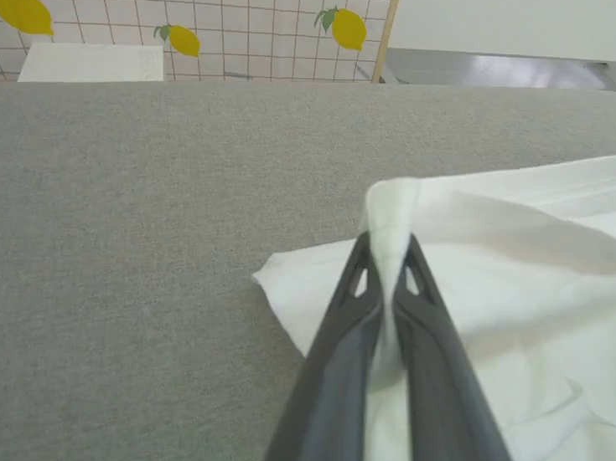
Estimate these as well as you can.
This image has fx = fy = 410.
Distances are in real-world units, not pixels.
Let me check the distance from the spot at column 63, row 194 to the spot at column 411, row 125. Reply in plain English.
They're about 28.5 cm apart.
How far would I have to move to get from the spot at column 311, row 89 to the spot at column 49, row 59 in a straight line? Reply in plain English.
Roughly 60.3 cm.
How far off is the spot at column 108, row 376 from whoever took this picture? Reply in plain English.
About 22.1 cm from the camera.
